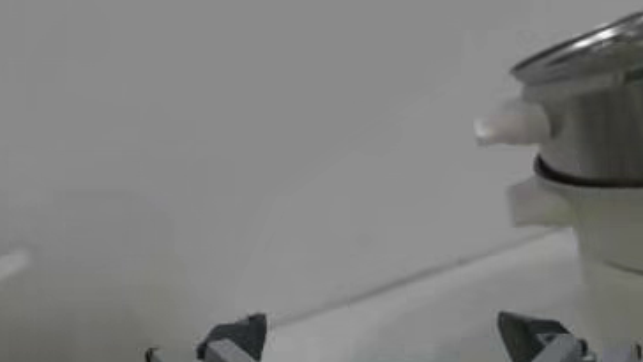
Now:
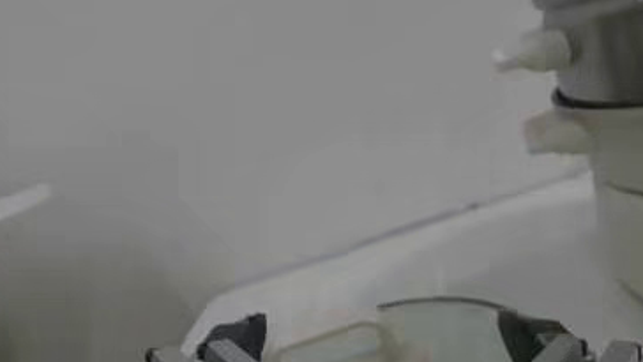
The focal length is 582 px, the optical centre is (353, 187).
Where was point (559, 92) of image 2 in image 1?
[540, 161]
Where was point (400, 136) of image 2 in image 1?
[384, 192]
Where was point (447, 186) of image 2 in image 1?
[434, 240]
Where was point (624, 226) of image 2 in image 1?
[613, 300]
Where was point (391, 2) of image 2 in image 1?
[372, 59]
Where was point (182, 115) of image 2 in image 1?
[164, 174]
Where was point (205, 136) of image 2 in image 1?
[188, 195]
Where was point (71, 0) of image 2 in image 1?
[50, 62]
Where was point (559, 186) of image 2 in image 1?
[546, 238]
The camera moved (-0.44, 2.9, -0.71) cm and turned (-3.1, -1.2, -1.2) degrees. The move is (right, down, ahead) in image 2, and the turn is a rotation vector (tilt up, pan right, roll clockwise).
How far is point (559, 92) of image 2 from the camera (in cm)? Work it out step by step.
Match in image 1: (540, 161)
Lens distortion: small
With the camera's turn undone = (540, 161) rotated by (3.1, 1.2, 1.2) degrees = (555, 133)
Disparity in y = 133 - 92 = 41 px
Pixels from centre = 133 - 187 = -54 px
Depth = (focal length * move down - pixels from centre * move ahead) / disparity = (582 * 2.9 - (-54) * (-0.71)) / 41 = (1687.8 - 38.34) / 41 = 1649.46 / 41 = 40.2 cm
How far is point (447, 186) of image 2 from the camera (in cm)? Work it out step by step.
Match in image 1: (434, 240)
Lens distortion: small
With the camera's turn undone = (434, 240) rotated by (3.1, 1.2, 1.2) degrees = (445, 210)
Disparity in y = 210 - 186 = 24 px
Pixels from centre = 210 - 187 = 23 px
Depth = (focal length * move down - pixels from centre * move ahead) / disparity = (582 * 2.9 - 23 * (-0.71)) / 24 = (1687.8 - (-16.33)) / 24 = 1704.13 / 24 = 71.0 cm
